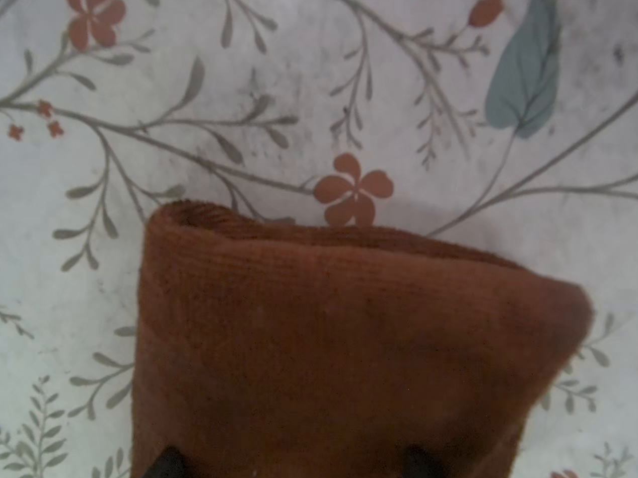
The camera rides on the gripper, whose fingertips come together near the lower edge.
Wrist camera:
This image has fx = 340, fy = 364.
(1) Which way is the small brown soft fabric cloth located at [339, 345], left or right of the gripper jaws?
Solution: Right.
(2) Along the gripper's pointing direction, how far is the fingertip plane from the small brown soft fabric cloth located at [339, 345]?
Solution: 0.5 centimeters.
